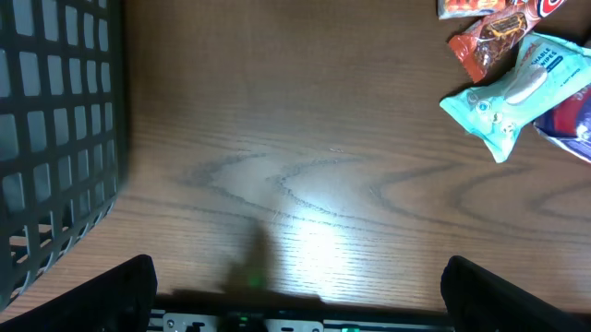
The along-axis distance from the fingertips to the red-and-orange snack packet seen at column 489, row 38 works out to 9.7 inches.
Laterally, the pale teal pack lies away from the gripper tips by 7.6 inches to the right.
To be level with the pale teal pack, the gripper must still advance 8.4 inches.
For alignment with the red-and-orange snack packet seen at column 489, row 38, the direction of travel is right.
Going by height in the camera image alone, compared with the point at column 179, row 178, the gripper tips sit lower.
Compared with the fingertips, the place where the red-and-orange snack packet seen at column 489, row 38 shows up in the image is higher.
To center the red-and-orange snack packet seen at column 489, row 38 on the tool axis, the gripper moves 7.4 inches to the right and 2.3 inches up.
